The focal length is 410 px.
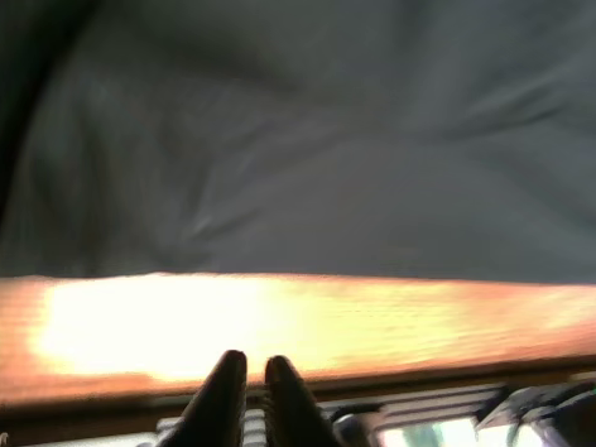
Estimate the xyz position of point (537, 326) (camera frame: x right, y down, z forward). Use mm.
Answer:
(201, 87, 366)

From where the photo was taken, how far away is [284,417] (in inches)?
2.51

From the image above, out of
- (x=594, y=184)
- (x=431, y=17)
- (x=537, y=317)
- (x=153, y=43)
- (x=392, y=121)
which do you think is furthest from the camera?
(x=537, y=317)

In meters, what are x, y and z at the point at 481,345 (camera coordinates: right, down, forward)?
(0.151, 0.101, 0.354)

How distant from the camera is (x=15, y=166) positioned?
0.136m

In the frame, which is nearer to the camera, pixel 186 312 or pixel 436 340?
pixel 186 312

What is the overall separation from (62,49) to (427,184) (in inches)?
6.66

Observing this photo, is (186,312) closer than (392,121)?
No

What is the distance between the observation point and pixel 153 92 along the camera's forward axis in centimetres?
13.9

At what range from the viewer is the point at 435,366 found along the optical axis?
0.351 m

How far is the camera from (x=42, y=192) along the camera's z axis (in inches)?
5.75

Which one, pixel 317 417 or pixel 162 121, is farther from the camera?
pixel 162 121

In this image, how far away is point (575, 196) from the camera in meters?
0.263

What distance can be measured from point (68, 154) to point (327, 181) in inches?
4.24

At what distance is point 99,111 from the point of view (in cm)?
13.6

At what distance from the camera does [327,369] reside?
11.71 inches

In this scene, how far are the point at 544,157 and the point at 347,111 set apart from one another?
126 mm

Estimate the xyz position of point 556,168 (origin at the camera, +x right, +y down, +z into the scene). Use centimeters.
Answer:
(14.2, -3.0, 24.0)

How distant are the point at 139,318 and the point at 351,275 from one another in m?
0.119

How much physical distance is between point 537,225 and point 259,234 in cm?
18.2

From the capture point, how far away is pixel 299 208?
0.639ft

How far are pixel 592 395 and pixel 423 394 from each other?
0.583 feet

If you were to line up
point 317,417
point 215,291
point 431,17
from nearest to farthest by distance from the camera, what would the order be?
point 317,417 → point 431,17 → point 215,291
